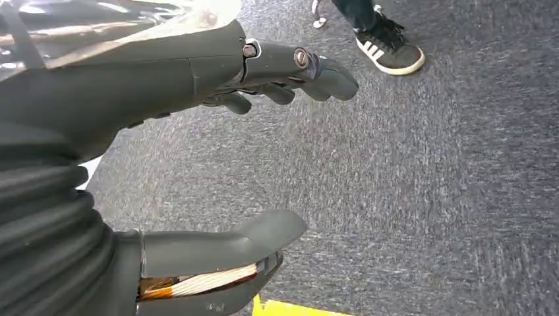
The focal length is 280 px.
Work out how far point 494,89 is from the camera's viewpoint. (in centimeters) Format: JSON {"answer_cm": 66.7}
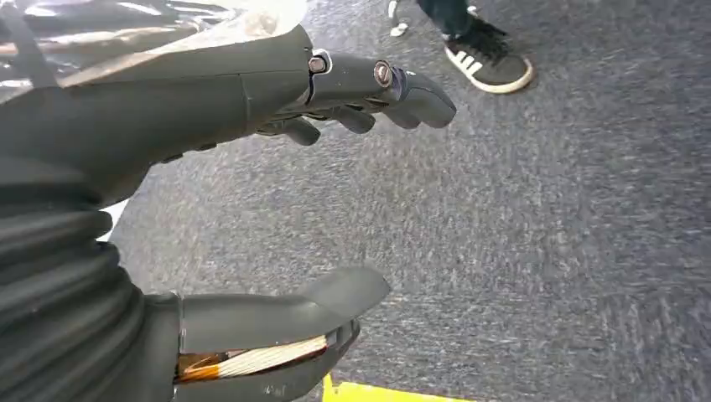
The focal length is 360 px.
Work out how far point 487,226 is from the camera's viewpoint. (in centimeters) Format: JSON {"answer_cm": 69.2}
